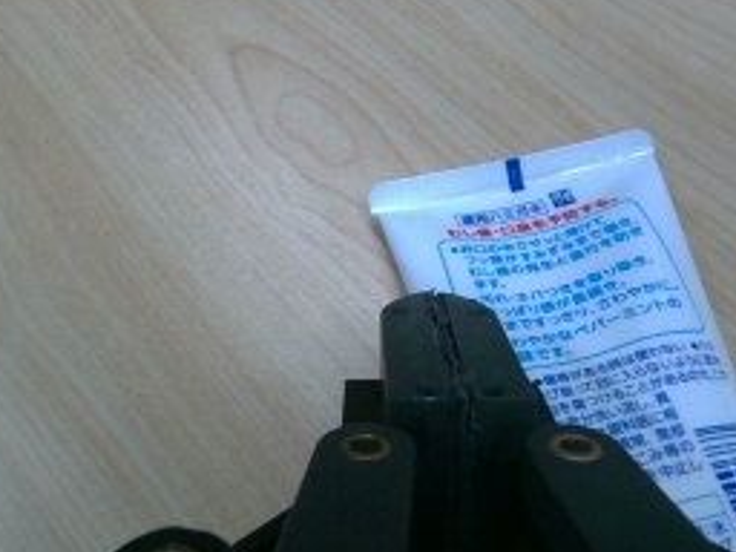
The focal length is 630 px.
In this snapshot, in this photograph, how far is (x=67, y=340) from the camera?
13.2cm

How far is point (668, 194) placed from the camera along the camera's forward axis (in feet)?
0.447

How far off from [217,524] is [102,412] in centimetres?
3.3

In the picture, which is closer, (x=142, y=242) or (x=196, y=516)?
(x=196, y=516)

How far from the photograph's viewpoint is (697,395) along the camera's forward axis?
0.392 feet

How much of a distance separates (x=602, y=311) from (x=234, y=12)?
0.115 m

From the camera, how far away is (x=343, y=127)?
0.483ft

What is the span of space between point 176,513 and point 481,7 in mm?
136

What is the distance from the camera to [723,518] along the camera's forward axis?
0.110 meters

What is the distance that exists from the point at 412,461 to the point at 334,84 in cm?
10.7

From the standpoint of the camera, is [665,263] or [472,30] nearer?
[665,263]

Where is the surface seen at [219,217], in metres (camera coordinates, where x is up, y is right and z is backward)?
(0.013, -0.033, -0.141)

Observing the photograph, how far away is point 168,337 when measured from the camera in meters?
0.131

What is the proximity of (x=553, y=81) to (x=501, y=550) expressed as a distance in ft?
0.364

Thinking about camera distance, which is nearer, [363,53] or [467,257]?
[467,257]

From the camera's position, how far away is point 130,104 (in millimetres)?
153

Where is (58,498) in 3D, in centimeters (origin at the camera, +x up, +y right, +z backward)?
(-4.3, -6.0, -12.0)

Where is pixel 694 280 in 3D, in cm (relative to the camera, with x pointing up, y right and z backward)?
(-0.1, 6.8, -12.8)

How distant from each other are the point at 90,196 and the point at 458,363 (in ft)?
0.330

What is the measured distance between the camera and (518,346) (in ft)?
0.377

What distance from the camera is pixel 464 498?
0.077m
